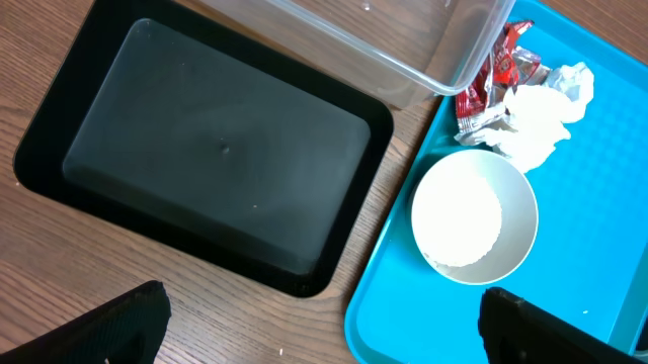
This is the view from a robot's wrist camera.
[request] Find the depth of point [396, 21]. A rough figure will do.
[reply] 34cm
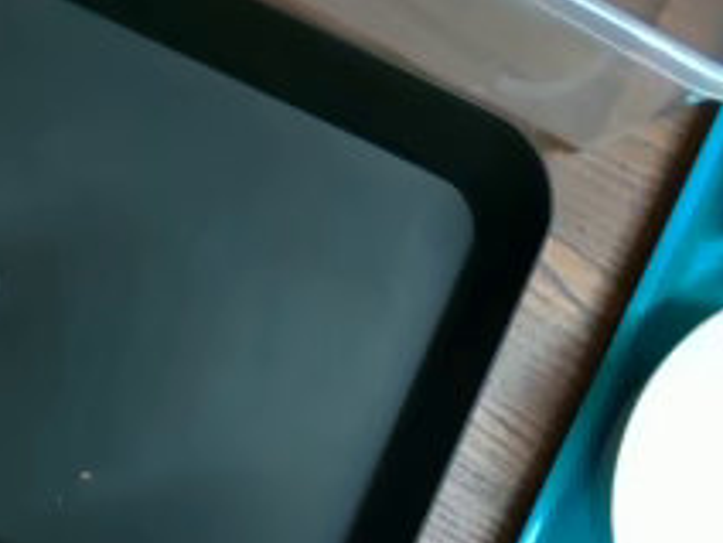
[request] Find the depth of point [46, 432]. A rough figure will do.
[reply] 31cm
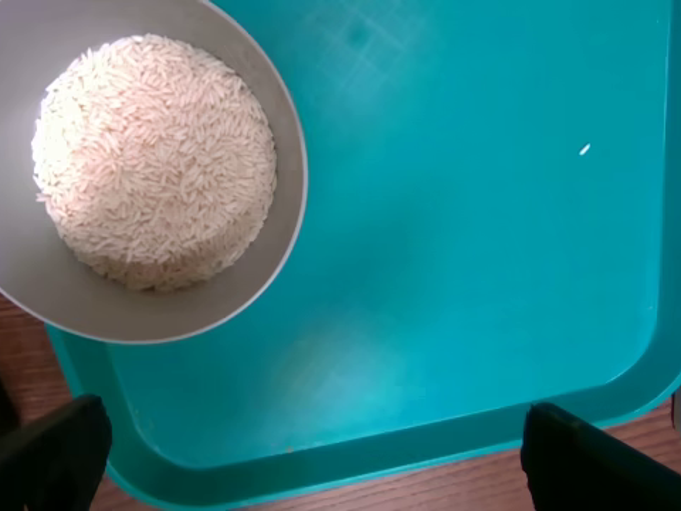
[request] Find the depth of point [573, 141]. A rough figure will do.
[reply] 21cm
